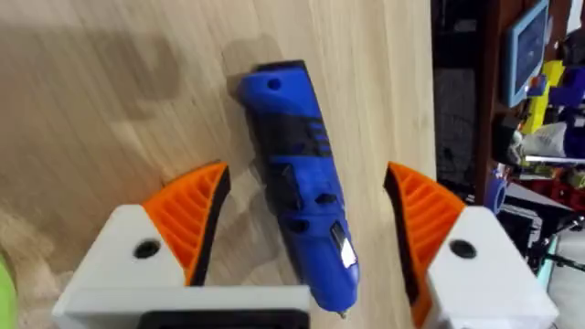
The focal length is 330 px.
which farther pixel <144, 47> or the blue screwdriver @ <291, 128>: The blue screwdriver @ <291, 128>.
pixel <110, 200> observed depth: 0.16 m.
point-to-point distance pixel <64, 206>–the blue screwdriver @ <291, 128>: 0.11 m.
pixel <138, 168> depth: 0.17 m.
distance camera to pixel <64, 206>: 0.15 m.
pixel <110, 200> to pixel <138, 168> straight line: 0.02 m.
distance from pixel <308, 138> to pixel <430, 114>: 0.26 m.
